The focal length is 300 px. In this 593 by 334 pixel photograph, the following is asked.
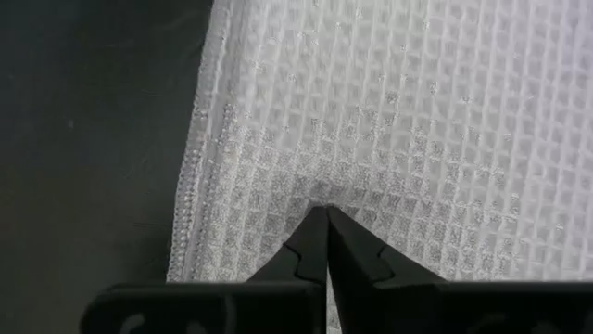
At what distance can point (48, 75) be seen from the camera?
0.348 ft

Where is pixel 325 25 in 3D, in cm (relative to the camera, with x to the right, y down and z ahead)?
(1.1, -5.9, 12.1)

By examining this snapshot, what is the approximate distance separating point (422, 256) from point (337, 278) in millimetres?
54

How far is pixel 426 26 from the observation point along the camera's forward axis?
12.4 cm

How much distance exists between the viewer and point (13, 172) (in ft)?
0.343

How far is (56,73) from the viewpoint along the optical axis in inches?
4.19

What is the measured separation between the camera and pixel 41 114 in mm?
106

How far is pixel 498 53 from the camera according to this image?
0.413ft

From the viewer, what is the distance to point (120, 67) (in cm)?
10.8

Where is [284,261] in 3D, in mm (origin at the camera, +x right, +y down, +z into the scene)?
(-3, 20, 66)

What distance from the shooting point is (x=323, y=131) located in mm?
121

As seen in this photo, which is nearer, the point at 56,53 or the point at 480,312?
the point at 480,312

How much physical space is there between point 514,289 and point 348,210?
8.6cm

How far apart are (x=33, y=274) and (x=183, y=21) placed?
0.104m

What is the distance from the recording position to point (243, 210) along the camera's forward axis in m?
0.117

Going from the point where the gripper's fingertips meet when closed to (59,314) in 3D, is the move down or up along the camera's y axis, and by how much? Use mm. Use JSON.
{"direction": "down", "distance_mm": 32}

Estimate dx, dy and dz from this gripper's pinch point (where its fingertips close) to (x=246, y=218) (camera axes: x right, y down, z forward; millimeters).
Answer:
(-31, 0, 8)

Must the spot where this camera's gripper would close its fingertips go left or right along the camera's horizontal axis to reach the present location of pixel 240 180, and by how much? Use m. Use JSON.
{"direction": "left", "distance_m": 0.033}

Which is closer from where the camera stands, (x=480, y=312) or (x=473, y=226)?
(x=480, y=312)

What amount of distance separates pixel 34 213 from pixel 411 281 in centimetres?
12.4

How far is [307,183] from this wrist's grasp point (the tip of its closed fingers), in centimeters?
1.9

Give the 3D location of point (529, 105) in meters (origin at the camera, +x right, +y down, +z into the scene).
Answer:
(0.098, -0.027, 0.126)

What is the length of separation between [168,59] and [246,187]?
55mm

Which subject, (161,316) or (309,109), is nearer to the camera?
(161,316)

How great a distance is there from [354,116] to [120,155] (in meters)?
0.089
